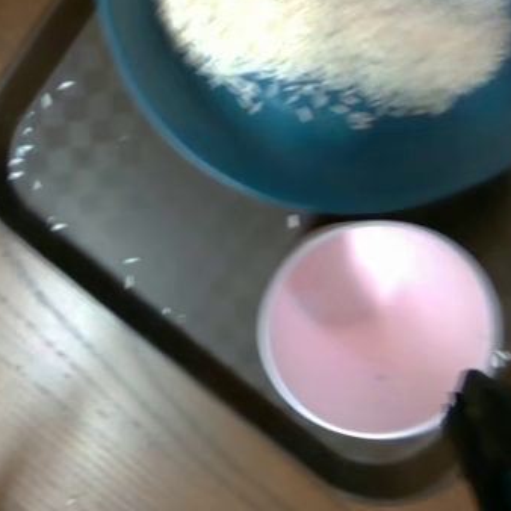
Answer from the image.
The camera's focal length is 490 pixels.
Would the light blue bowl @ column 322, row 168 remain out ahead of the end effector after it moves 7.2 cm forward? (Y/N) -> Y.
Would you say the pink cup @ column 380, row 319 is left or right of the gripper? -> Right.
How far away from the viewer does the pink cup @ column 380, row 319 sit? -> 23.4 cm.
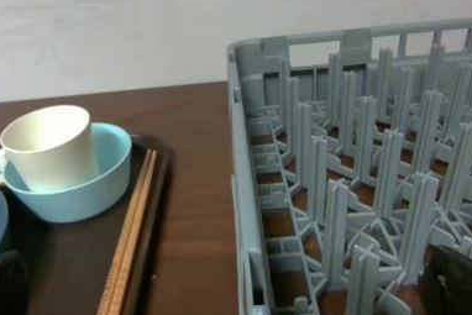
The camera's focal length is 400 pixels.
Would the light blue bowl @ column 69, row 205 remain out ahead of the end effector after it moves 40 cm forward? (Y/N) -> N.
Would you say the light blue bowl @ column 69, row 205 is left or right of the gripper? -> Left.
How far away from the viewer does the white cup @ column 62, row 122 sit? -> 36.5 cm.
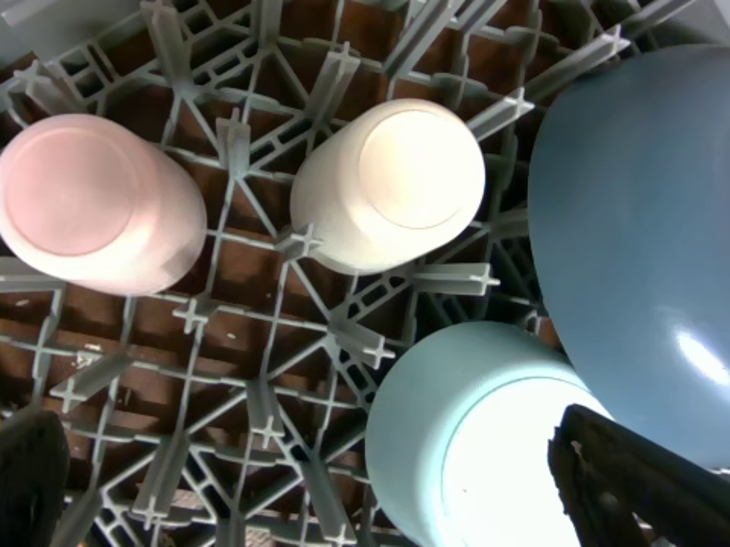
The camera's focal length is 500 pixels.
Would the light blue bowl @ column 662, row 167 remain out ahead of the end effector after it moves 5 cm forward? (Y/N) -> Y.
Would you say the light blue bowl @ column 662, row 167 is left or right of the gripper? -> Right.
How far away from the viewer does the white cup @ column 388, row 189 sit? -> 17.6 cm.
